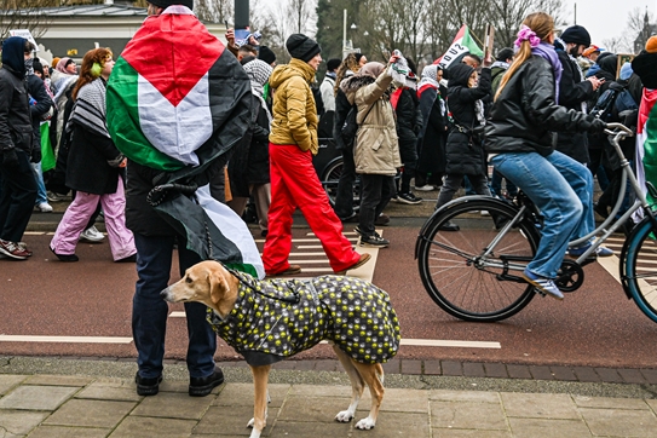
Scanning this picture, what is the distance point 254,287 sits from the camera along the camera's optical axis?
4010mm

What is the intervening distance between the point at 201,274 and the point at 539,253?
2.96 meters

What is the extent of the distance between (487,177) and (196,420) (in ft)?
23.1

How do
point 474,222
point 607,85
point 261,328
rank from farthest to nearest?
point 607,85
point 474,222
point 261,328

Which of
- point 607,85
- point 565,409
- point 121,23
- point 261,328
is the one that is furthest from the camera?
point 121,23

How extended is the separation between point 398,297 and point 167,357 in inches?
86.7

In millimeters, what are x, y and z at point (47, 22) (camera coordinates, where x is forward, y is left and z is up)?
(24243, 7587, 5309)

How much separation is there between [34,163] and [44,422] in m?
8.17

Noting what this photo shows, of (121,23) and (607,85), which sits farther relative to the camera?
(121,23)

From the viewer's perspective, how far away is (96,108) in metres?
7.95

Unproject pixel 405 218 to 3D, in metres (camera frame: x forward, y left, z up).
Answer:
(11.46, -0.97, 0.01)

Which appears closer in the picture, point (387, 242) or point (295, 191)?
point (295, 191)

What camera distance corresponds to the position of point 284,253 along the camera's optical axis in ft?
26.0

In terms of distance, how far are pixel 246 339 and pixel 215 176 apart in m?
1.14

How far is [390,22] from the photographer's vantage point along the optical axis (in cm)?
6351

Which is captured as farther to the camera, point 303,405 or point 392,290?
point 392,290

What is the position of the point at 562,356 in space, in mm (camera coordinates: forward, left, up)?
(5735, -1443, -842)

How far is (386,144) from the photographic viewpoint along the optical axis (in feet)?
30.7

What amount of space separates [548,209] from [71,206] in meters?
4.77

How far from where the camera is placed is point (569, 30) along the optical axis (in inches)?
286

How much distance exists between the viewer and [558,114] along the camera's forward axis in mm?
5850

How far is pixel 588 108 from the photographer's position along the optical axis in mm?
12433

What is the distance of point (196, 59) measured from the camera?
15.0ft
